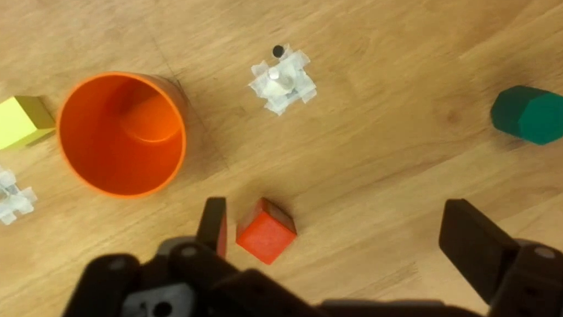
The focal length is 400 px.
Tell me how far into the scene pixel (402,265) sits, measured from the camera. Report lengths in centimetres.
The depth is 37.3 centimetres.
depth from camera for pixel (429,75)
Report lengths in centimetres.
Its depth is about 32.4 centimetres.
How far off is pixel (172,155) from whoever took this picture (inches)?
That's 11.3 inches.
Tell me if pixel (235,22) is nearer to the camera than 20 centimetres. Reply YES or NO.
NO.
